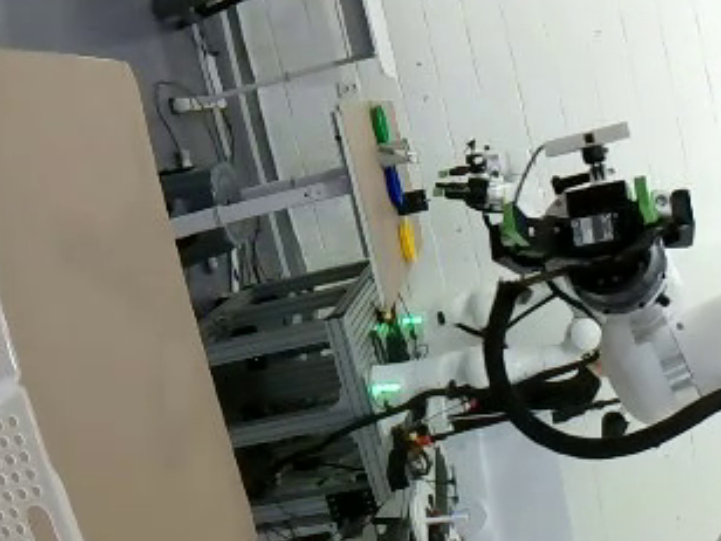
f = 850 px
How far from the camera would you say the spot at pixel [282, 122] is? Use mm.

3600

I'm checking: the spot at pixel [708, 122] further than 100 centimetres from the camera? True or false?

true

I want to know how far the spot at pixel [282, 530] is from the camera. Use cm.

236.4

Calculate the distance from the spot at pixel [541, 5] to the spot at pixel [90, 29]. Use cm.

178.2

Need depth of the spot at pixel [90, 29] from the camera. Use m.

2.451

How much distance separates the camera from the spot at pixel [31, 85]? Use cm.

66.7

